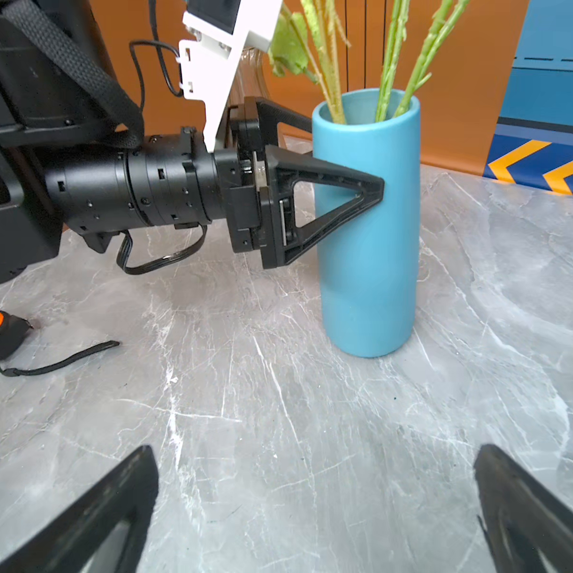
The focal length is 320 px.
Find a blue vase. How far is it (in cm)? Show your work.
Location: (368, 288)
Endpoints: (366, 89), (366, 357)
Span in pixels = 357 - 89 = 268 px
Actual span: about 22.0 cm
Distance from the camera = focal length * actual span / span in pixels = 320 * 22.0 / 268 = 26.3 cm
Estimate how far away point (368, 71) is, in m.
0.584
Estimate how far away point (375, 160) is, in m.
0.199
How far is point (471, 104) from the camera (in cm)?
52.2
